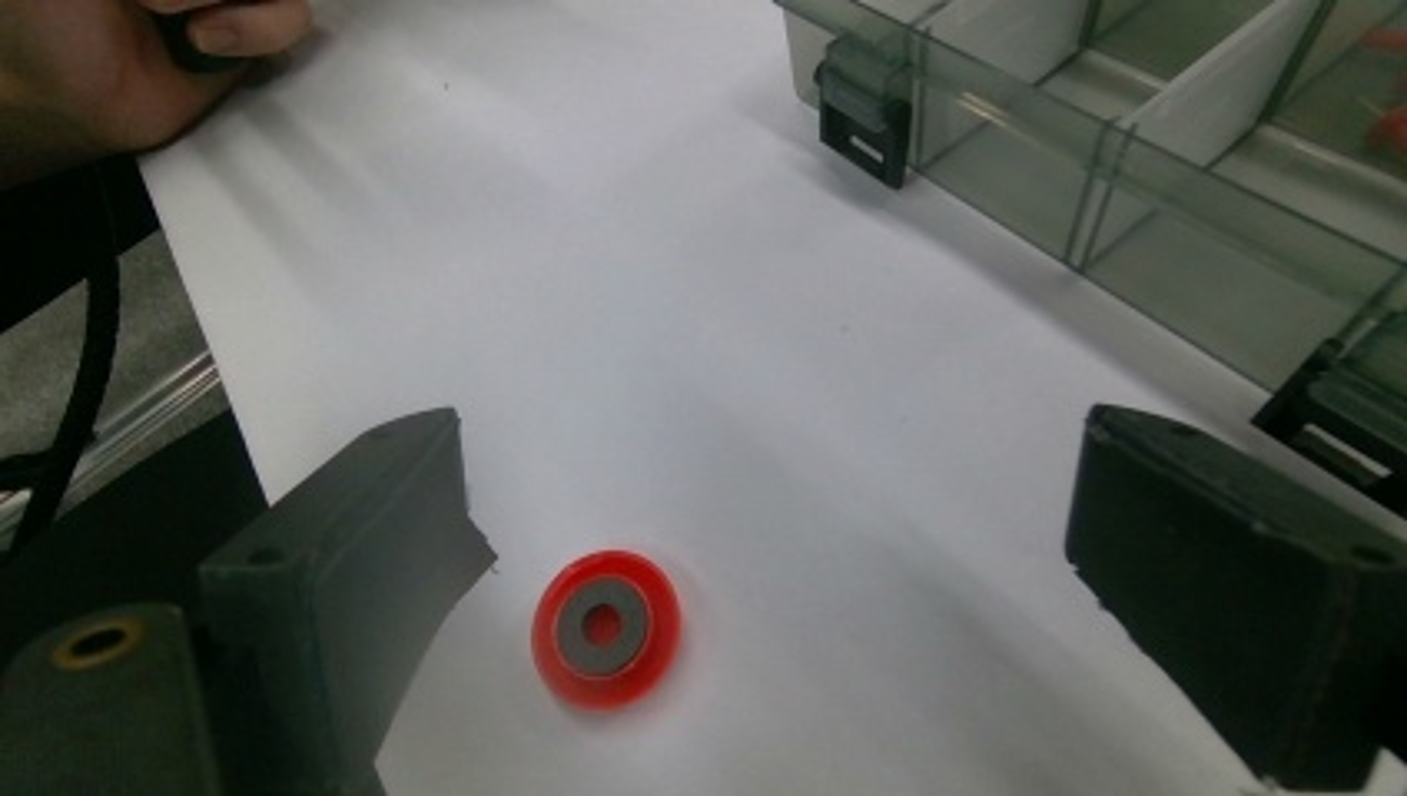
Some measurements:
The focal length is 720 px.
Q: Confirm or deny: the small red disc at column 579, row 635 is wider than 5.1 cm. Return a boolean.
A: false
Q: From where this photo was taken, how far away is the small red disc at column 579, row 635? Use centimeters.
A: 14 cm
